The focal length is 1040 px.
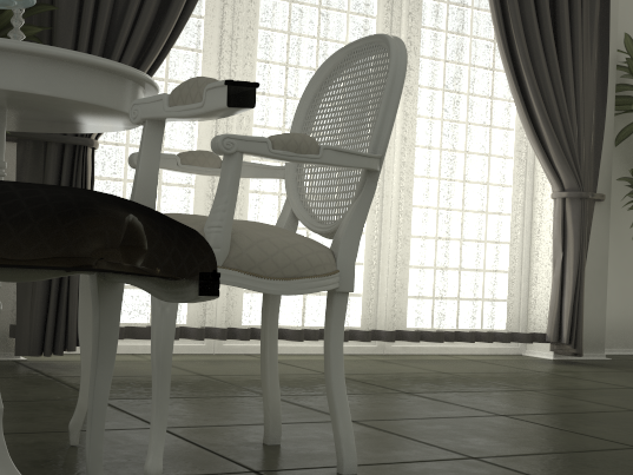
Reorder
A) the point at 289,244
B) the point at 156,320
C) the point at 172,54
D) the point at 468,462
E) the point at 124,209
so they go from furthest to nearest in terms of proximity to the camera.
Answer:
the point at 172,54 > the point at 468,462 > the point at 289,244 > the point at 156,320 > the point at 124,209

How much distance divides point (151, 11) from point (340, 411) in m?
2.64

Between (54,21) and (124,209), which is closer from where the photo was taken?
(124,209)

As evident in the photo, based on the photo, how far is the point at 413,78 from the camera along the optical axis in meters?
5.45

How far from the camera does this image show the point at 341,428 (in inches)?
93.4

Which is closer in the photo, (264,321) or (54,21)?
(264,321)

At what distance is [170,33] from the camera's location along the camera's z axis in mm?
4543

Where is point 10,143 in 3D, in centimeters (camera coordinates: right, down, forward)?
(-131, -40, 451)

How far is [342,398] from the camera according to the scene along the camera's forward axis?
2.38 metres

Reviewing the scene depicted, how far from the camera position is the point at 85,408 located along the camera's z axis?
2.56 m

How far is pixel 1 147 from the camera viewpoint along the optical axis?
2050 millimetres

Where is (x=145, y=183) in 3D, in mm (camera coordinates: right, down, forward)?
(-281, -90, 1731)

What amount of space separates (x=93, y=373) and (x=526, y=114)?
4120 mm

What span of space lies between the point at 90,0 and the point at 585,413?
8.52 feet

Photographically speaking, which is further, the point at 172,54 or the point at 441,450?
the point at 172,54

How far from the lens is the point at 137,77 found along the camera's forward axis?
78.8 inches

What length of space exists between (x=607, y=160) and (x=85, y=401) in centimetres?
435

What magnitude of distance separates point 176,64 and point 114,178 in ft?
2.04

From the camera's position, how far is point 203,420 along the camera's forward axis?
3.08 metres

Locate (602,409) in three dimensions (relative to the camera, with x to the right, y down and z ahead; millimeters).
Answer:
(1042, 626, 3755)

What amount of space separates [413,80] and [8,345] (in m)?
2.42

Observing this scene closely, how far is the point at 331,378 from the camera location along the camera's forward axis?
2.37 m

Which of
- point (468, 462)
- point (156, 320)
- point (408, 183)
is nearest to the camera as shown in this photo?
point (156, 320)
